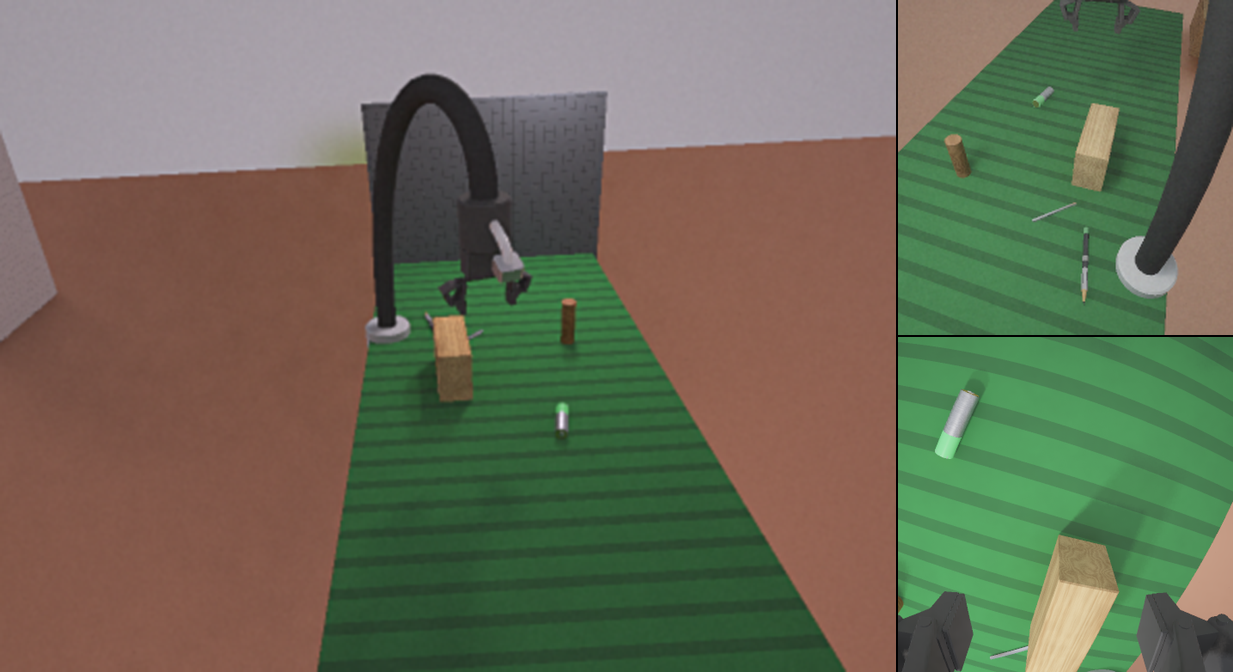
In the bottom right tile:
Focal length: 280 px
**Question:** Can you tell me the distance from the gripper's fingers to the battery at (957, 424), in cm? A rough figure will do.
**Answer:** approx. 22 cm

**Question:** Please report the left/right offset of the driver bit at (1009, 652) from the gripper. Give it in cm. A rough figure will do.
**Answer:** left 7 cm

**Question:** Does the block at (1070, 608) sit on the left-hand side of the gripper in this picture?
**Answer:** no

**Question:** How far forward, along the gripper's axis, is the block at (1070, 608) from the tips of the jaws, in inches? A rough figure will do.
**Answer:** approx. 5 in

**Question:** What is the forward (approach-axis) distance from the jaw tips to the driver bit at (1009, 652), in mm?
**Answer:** approx. 205 mm

